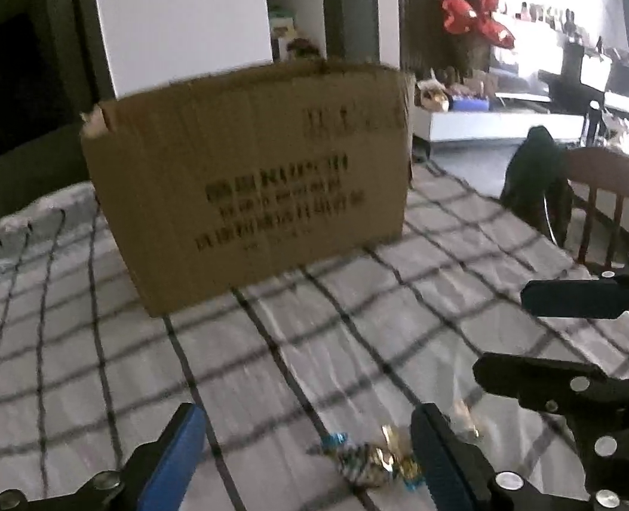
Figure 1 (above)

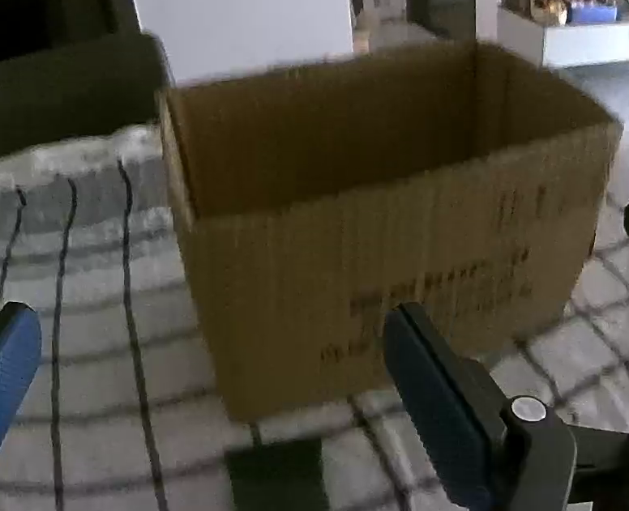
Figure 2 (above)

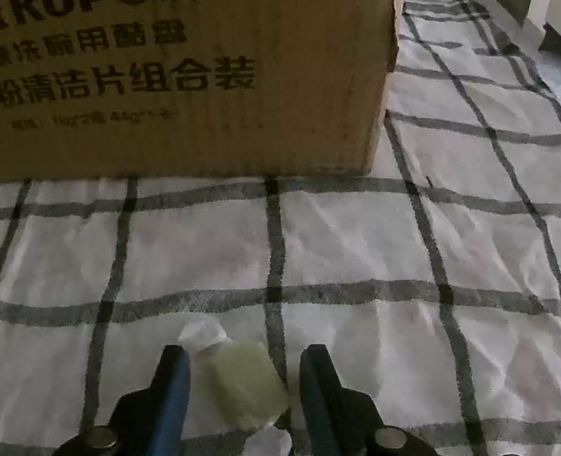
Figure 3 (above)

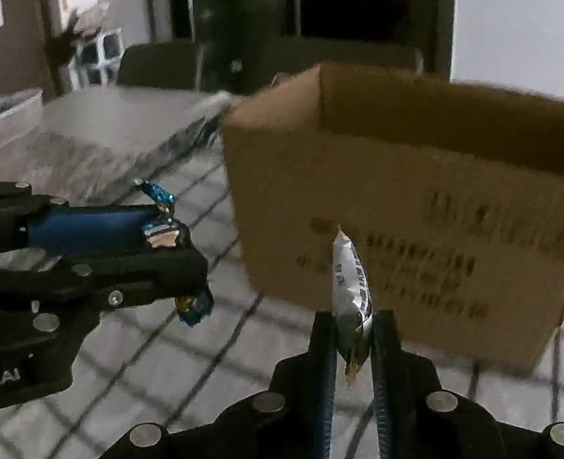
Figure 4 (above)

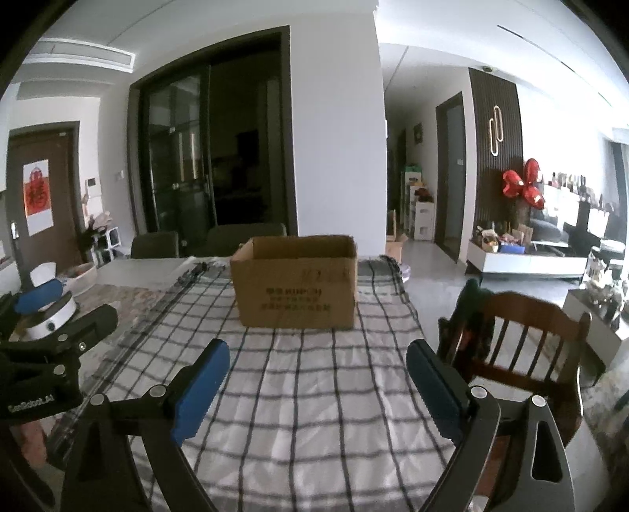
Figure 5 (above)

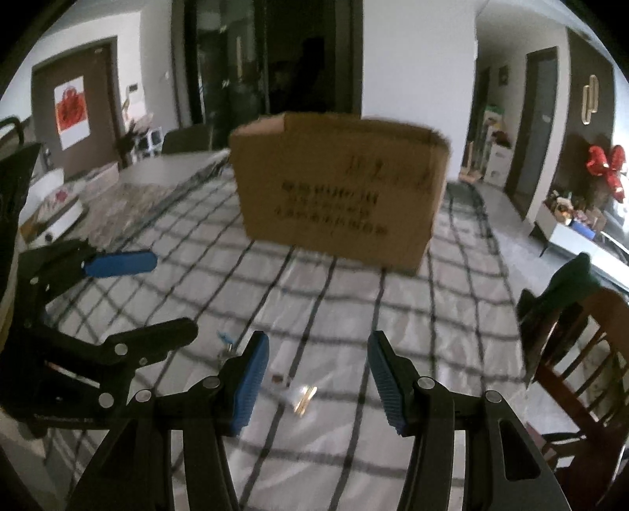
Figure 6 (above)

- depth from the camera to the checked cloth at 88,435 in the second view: 27.0 cm
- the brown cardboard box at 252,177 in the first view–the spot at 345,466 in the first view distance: 18.2 cm
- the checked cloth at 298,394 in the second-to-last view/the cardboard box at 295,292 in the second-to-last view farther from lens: The cardboard box
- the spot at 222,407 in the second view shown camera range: 28.9 cm
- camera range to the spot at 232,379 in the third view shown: 12.1 cm
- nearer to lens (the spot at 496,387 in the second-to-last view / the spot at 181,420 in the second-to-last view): The spot at 181,420 in the second-to-last view
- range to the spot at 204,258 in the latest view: 29.9 cm
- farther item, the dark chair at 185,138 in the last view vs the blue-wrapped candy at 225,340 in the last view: The dark chair
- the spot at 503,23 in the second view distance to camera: 215.6 cm
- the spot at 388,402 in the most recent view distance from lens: 8.0 cm
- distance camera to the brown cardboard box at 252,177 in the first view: 23.6 cm
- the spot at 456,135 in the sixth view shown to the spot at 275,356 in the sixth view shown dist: 138.1 cm
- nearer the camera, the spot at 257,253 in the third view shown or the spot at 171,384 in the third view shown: The spot at 171,384 in the third view shown
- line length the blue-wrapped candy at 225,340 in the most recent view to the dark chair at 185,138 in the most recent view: 101.0 cm
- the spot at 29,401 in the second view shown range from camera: 28.5 cm
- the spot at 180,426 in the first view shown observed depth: 9.1 cm
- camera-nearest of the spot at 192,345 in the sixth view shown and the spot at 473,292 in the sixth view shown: The spot at 192,345 in the sixth view shown
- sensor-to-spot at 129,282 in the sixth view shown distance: 26.4 cm
